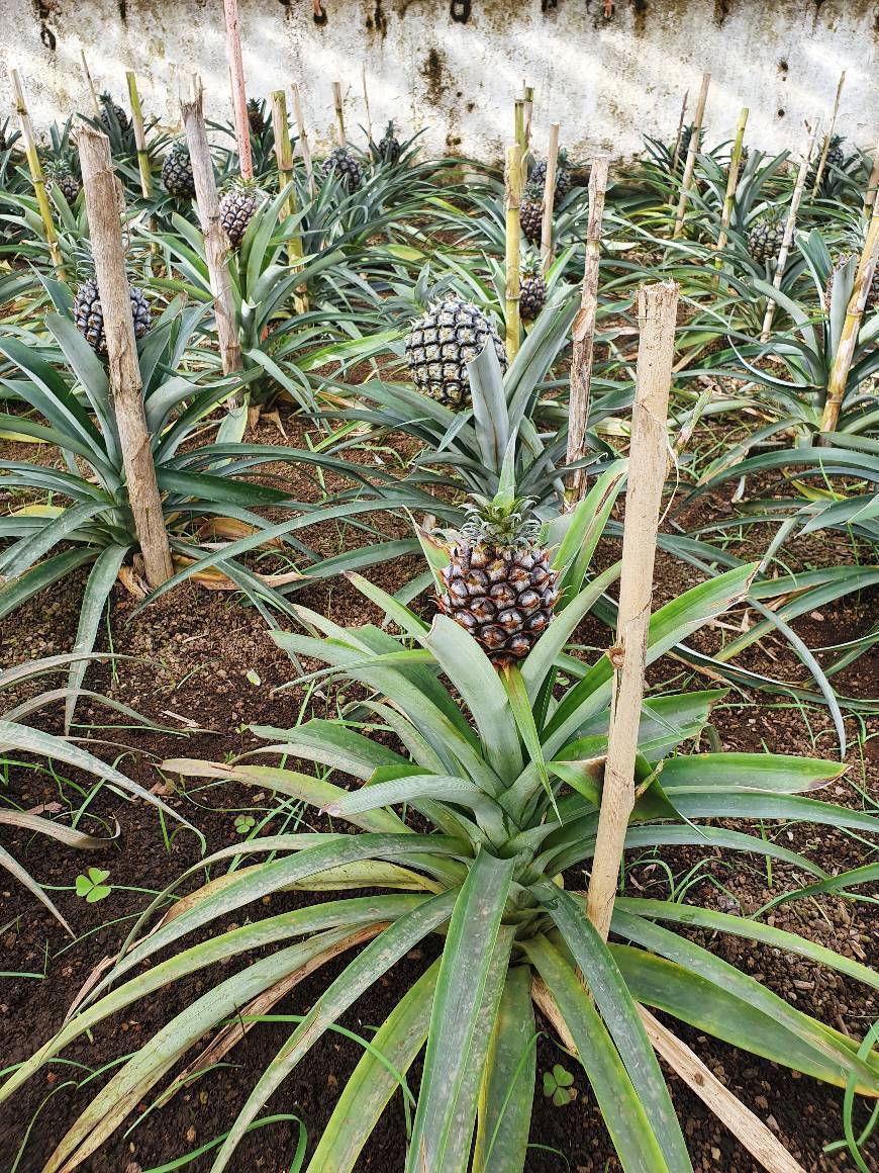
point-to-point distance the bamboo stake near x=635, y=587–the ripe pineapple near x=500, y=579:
36 cm
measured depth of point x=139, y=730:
202 cm
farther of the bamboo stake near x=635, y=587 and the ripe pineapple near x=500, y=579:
the ripe pineapple
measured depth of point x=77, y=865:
174 cm
